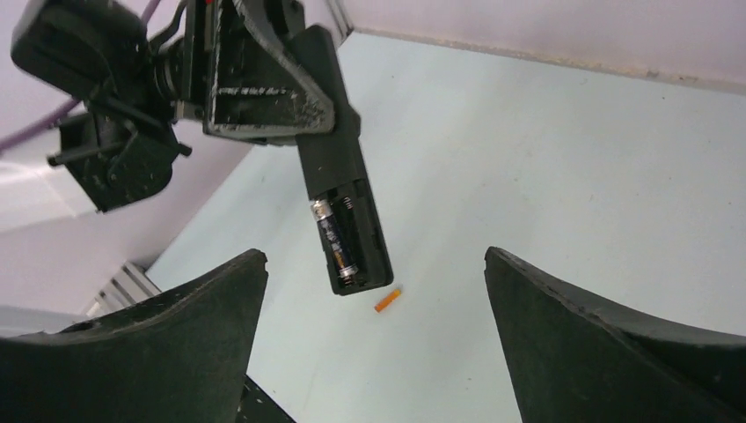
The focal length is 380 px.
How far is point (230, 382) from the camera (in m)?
0.112
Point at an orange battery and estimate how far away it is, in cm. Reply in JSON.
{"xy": [395, 294], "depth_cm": 54.0}
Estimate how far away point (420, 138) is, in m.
0.677
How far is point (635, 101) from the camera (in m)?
0.579
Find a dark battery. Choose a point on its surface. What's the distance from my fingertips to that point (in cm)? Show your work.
Where the fingertips would meet: pixel (374, 256), depth ≈ 14.9 cm
Dark battery: pixel (346, 264), depth ≈ 19.6 cm
Ahead = object depth - fingertip depth = 19.6 - 14.9 = 4.7 cm
Right of the fingertips ≈ -1.5 cm
Down from the fingertips ≈ 1.0 cm
Straight-line distance = sqrt(ahead^2 + right^2 + down^2) = sqrt(4.7^2 + (-1.5)^2 + 1.0^2) = 5.0 cm
